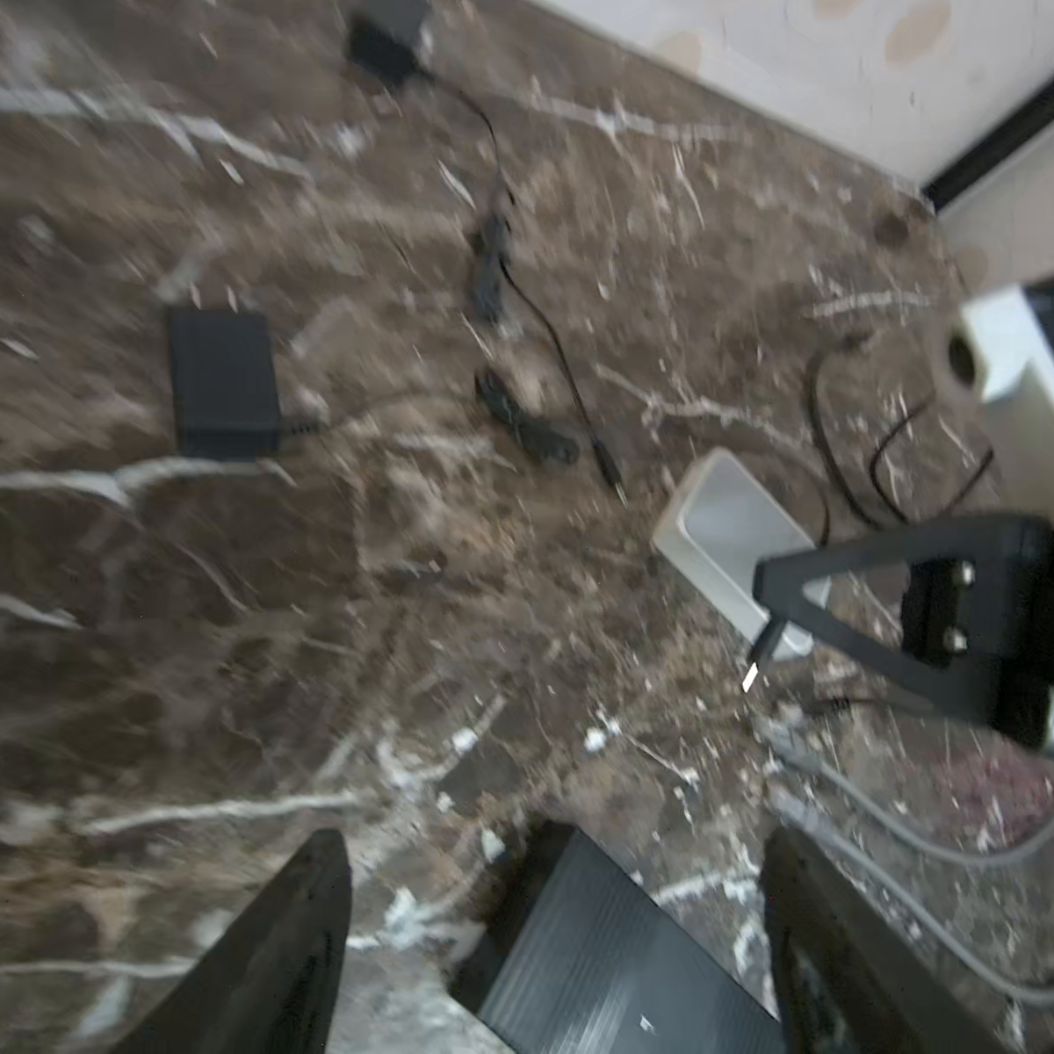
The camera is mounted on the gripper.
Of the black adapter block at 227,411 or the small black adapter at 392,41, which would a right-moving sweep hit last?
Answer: The small black adapter.
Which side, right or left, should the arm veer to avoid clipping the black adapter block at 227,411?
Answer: Right.
